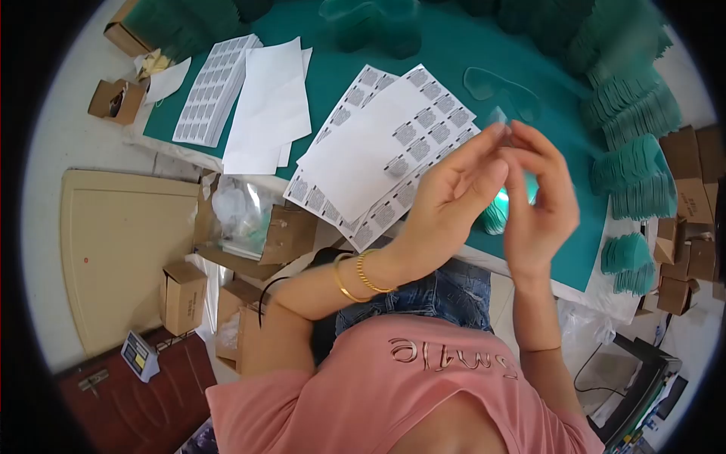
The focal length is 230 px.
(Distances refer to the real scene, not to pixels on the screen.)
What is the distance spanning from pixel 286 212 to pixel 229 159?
362 millimetres

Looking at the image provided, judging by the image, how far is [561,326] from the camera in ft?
2.662

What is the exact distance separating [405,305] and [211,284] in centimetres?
121.9

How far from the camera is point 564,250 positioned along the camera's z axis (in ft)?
1.048

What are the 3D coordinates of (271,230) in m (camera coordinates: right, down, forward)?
(-0.336, 0.001, 0.682)

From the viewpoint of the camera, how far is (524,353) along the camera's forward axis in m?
0.271

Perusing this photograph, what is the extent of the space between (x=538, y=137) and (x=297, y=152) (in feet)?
1.098

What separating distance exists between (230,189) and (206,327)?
99.3 centimetres

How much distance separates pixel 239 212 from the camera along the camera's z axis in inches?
30.35

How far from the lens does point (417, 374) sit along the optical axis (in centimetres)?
17.0

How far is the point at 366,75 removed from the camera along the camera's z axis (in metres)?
0.316

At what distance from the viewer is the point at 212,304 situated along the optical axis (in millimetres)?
1045

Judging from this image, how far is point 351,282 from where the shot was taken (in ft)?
0.779

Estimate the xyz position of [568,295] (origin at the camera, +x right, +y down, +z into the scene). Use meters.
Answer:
(0.365, 0.125, 0.323)

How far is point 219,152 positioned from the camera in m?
0.361

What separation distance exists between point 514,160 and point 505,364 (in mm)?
196

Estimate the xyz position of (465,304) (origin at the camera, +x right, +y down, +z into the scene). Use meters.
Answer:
(0.174, 0.149, 0.428)
